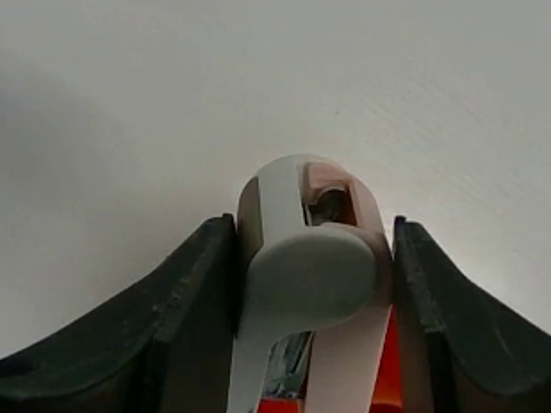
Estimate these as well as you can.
The spot at (507, 40) — depth?

15.3 in

Compare the depth of the spot at (106, 41) and the spot at (241, 280); which is closer to the camera?

The spot at (241, 280)

Need to know the nearer one: the spot at (113, 155) or the spot at (328, 168).

The spot at (328, 168)

Distance, the spot at (106, 41) to the spot at (328, 168)?

9.1 in

What is the depth value of the spot at (314, 210)?

5.6 in

What distance separates the spot at (544, 43) from the camera?

15.5 in

Please estimate how far the spot at (241, 280) lies from the spot at (113, 155).

9.0 in

How far is the spot at (507, 40) away from the spot at (544, 43)?

1.0 in

